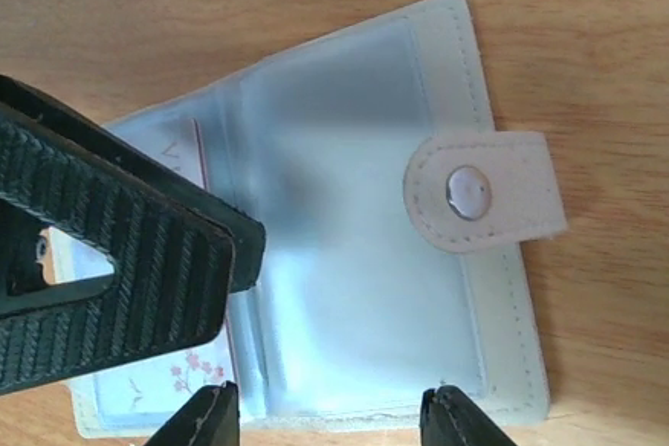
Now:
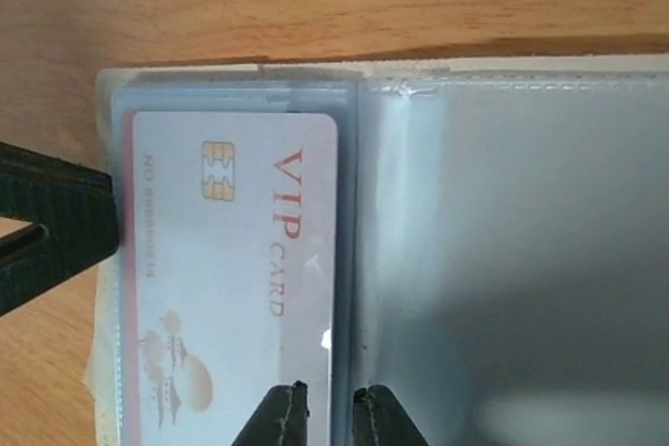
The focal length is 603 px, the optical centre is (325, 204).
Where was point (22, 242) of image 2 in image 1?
moved
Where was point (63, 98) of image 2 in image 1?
hidden
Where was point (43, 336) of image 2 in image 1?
out of view
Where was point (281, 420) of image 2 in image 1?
on the gripper
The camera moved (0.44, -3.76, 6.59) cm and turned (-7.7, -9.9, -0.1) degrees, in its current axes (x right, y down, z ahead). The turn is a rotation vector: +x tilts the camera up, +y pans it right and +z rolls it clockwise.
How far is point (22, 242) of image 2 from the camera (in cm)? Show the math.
In image 1: it moved, so can't triangulate
Estimated depth ≈ 13.6 cm
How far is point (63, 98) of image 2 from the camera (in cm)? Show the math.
In image 1: hidden, so can't triangulate
Estimated depth ≈ 16.9 cm
